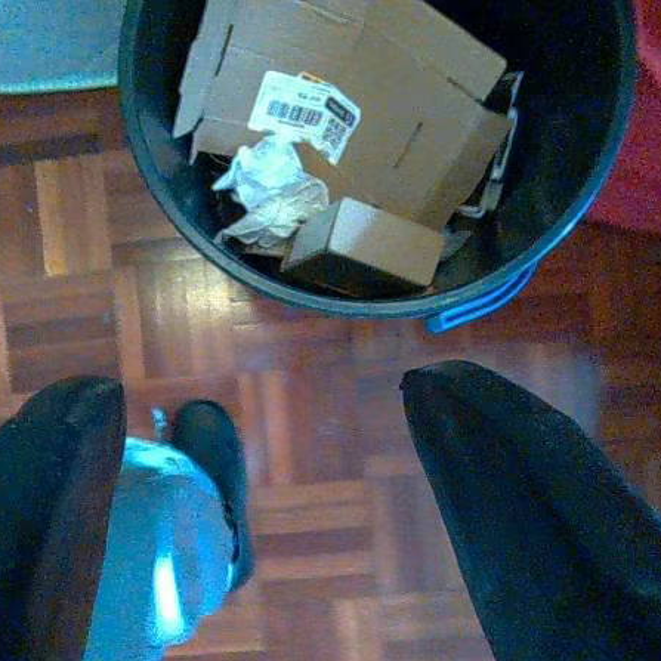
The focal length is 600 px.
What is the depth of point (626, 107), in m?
0.320
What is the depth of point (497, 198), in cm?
44.5
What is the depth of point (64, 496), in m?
0.068
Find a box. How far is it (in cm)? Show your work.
Position in the image: (419, 77)
Edge pixels: (193, 46), (504, 136)
Apparent size = √((504 − 193)² + (136 − 46)²) = 324 px
Physical size ≈ 21.4 cm
Distance = focal length × physical size ÷ apparent size = 600 × 21.4 ÷ 324 = 39.6 cm
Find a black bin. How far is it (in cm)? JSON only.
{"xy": [559, 166], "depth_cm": 37.3}
